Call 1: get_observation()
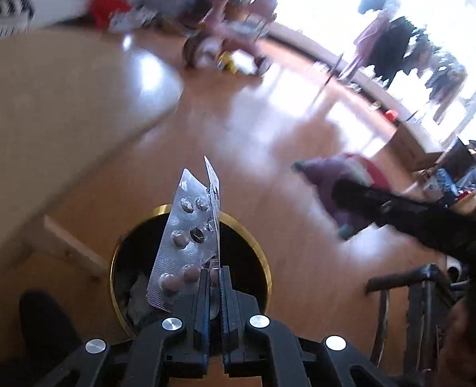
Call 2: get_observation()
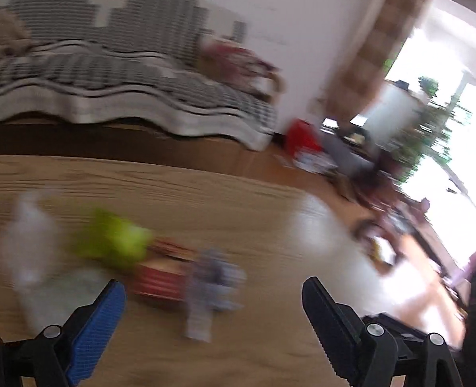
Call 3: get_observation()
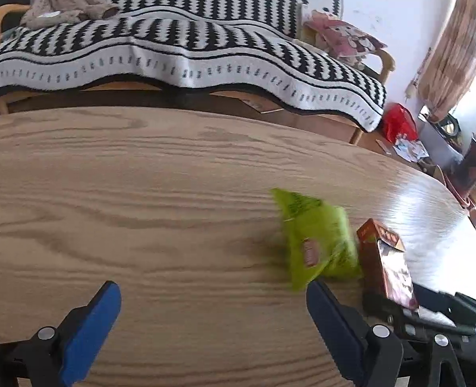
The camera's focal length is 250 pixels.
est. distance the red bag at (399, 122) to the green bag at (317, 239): 225.8 cm.
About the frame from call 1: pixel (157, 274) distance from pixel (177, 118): 94.0 cm.
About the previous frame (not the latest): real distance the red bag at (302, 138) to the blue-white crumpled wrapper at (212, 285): 218.7 cm.
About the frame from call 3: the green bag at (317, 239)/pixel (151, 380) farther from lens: The green bag at (317, 239).
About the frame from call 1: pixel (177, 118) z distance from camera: 96.5 cm.
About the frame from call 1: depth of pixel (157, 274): 12.0 cm.
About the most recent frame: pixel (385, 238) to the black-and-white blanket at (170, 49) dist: 71.9 cm.
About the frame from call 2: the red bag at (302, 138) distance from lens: 227.1 cm.
